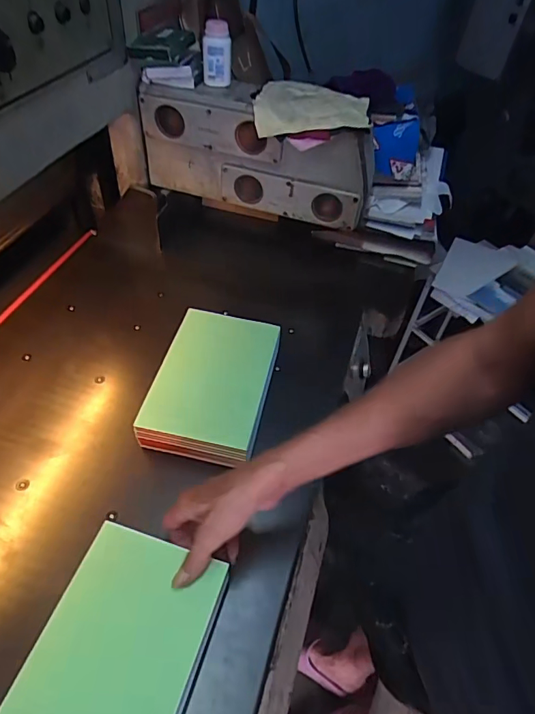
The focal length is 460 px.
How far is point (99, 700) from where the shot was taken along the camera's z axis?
0.398 m

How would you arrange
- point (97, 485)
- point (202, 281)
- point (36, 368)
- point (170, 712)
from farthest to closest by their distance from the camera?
1. point (202, 281)
2. point (36, 368)
3. point (97, 485)
4. point (170, 712)

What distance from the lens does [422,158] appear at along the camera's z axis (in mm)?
962

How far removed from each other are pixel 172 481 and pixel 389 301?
1.710 ft

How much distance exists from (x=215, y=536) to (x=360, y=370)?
1.514 ft

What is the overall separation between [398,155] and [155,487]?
0.712 m

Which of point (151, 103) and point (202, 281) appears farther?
point (202, 281)

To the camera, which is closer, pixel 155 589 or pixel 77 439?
pixel 155 589

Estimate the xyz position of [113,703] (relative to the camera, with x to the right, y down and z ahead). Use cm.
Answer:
(-13.4, 30.1, 39.9)

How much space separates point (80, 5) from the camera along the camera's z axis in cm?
45.2

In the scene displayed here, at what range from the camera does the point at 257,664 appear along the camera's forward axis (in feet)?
1.495

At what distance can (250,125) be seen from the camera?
2.319ft

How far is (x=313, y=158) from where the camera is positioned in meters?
0.697

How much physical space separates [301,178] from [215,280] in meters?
0.264

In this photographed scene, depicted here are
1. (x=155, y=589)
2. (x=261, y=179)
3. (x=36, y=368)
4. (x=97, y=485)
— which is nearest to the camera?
(x=155, y=589)

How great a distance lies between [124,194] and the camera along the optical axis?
0.842 meters

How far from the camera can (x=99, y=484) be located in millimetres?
570

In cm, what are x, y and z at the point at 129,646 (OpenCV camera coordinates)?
(-12.8, 26.9, 42.8)

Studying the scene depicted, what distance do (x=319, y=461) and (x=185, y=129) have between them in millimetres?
583

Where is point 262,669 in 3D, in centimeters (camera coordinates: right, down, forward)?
(-0.5, 31.0, 45.5)

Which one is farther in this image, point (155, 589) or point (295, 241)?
point (295, 241)

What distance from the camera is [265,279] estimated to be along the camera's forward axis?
0.921 m

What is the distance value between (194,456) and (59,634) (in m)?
0.229
